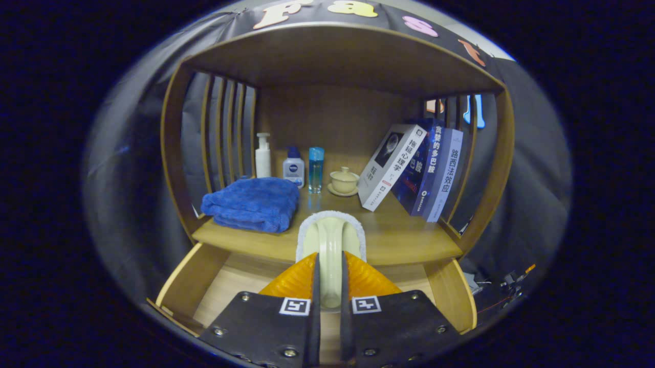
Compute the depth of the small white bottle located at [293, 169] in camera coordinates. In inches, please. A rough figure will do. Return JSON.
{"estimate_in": 18}
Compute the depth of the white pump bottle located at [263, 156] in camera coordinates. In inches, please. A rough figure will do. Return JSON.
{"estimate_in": 17}
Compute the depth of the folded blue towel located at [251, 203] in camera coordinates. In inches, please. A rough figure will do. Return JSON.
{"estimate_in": 11}
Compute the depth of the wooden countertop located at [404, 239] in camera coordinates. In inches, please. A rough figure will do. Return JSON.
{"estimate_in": 11}
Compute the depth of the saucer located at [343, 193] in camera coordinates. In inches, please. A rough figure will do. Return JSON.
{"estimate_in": 18}
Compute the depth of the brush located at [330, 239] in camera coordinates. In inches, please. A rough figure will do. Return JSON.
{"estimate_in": 6}
